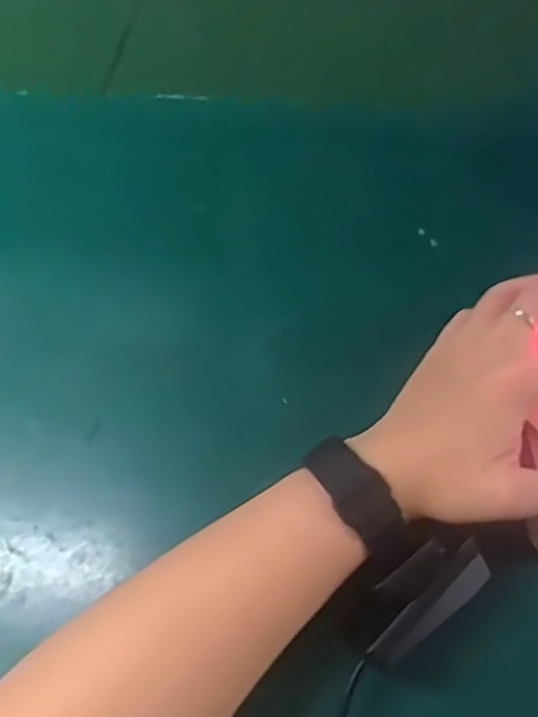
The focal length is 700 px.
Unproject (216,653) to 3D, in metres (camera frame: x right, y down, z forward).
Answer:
(-0.021, 0.127, 0.327)

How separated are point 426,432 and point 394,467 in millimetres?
22

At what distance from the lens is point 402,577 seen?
0.315m

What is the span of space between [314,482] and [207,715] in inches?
4.16

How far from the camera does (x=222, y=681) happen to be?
1.066ft

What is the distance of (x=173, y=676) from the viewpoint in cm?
32.4

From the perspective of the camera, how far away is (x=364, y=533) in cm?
34.5

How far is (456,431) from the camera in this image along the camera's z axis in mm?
313

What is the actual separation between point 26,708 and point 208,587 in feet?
0.273

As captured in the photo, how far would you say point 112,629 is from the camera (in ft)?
1.085

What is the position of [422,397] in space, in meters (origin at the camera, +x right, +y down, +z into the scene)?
(0.075, 0.018, 0.334)

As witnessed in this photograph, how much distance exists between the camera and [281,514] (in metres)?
0.334

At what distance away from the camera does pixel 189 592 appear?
33.5 cm

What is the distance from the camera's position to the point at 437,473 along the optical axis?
0.314 meters

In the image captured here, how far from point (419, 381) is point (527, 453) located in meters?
0.062

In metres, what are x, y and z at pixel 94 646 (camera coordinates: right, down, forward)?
(-0.074, 0.123, 0.327)
